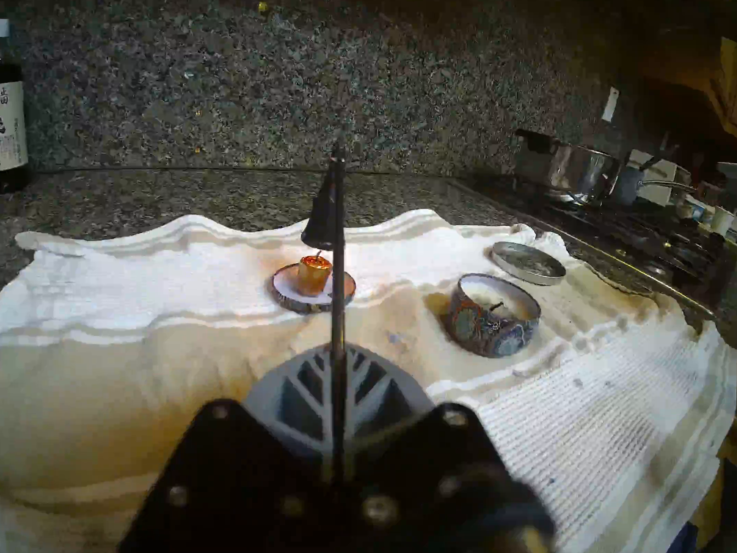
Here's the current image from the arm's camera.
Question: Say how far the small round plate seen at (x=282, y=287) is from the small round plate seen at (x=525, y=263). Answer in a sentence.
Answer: My estimate is 279 millimeters.

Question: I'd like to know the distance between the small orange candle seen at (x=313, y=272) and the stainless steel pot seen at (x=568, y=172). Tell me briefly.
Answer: Around 573 millimeters.

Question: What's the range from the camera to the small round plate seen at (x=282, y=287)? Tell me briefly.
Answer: Estimated at 237 millimeters.

